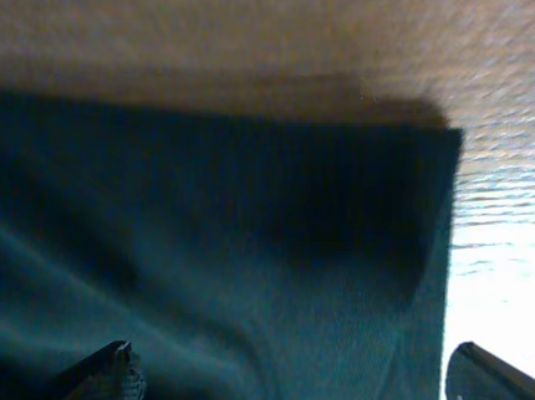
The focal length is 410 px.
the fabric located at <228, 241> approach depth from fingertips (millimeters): 44
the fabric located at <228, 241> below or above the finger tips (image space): above
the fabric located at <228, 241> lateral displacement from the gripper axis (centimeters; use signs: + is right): -2.1
